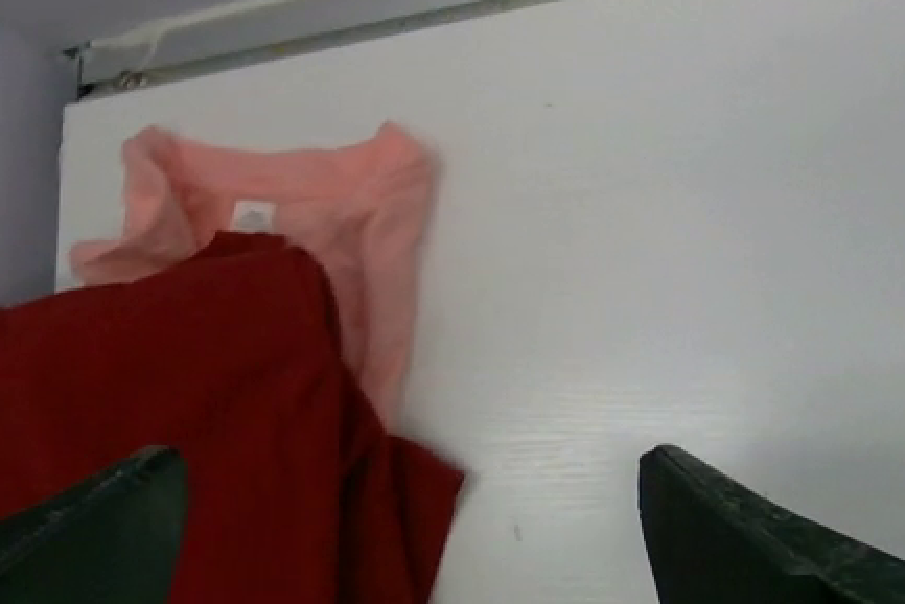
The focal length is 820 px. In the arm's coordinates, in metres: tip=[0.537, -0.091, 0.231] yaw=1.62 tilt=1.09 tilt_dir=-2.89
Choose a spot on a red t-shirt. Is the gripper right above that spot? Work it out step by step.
Red t-shirt: at (241, 504)
Where the gripper would land: (616, 483)
Error right in the image ≈ -0.147 m
Error up in the image ≈ -0.008 m
Image right, in the arm's axes = (cos(yaw), sin(yaw)) = (cos(1.62), sin(1.62)) = (-0.049, 0.999)
Image up, in the arm's axes = (-sin(yaw), cos(yaw)) = (-0.999, -0.049)
Move = error right × image right + error up × image up = -0.147 × (-0.049, 0.999) + (-0.008) × (-0.999, -0.049) = (0.015, -0.146) m
Goal = tip + move = (0.537, -0.091) + (0.015, -0.146) = (0.552, -0.237) m
Length of the move = √(0.015² + (-0.146)²) = 0.147 m
Lined up (within 0.02 m)? 0.147 ≥ 0.02, so no
